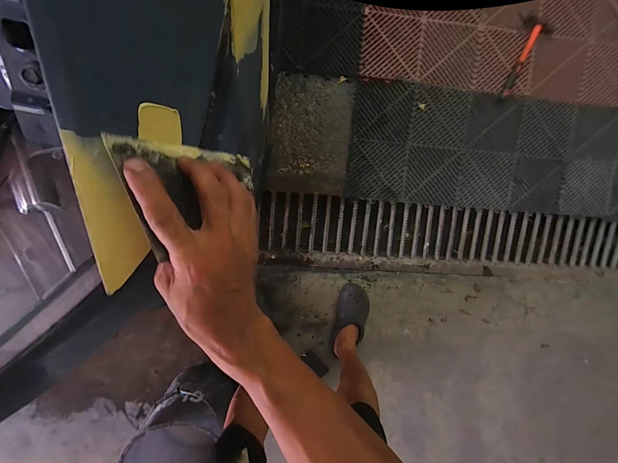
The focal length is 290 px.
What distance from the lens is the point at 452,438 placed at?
1.121 metres

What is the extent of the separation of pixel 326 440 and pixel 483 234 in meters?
1.094

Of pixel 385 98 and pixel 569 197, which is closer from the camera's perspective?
pixel 385 98

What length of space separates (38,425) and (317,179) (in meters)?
1.331

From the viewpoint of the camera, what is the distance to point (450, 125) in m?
1.023

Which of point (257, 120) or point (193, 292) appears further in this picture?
point (257, 120)

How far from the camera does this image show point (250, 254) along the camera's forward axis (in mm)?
253

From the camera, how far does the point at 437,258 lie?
1089 millimetres

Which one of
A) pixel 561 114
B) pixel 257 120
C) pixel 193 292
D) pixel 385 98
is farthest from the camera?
pixel 561 114

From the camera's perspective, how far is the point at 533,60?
103.6 cm

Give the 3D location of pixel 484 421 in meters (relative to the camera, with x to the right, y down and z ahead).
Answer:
(0.696, 0.754, 1.138)

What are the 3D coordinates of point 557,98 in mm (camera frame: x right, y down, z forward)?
(914, -491, 1054)

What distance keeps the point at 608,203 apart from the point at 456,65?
83.6cm

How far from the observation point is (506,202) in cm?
106.8

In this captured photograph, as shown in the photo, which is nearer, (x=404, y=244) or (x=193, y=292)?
(x=193, y=292)

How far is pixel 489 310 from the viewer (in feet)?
3.594

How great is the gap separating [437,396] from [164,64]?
132.5 centimetres

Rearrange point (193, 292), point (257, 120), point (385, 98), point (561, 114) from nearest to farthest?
point (193, 292) → point (257, 120) → point (385, 98) → point (561, 114)

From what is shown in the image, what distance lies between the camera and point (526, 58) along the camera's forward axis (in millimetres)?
1012

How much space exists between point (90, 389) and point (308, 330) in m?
0.816

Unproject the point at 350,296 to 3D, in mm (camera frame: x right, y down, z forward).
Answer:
(146, 227, 1004)

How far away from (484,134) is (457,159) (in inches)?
5.15

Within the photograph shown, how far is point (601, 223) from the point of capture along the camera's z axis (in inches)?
46.19
